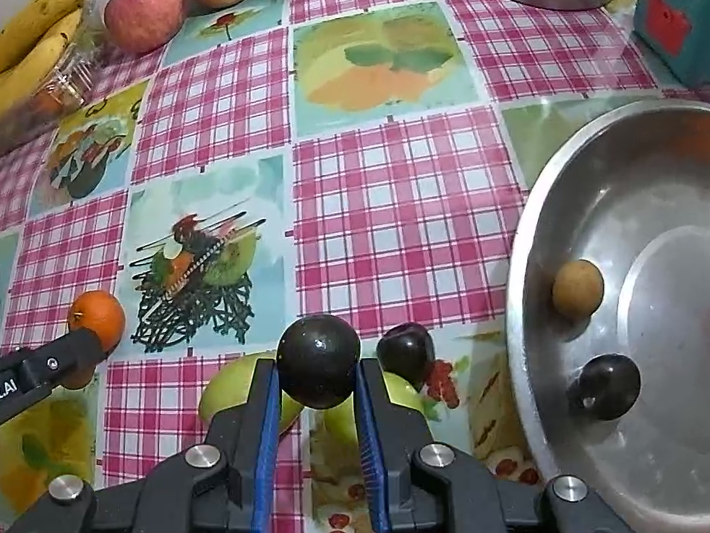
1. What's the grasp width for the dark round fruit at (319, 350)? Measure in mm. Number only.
22
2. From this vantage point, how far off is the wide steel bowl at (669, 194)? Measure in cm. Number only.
17.6
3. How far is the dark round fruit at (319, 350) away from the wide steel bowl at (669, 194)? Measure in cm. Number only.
20.5
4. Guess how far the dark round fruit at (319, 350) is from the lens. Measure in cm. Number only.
11.4
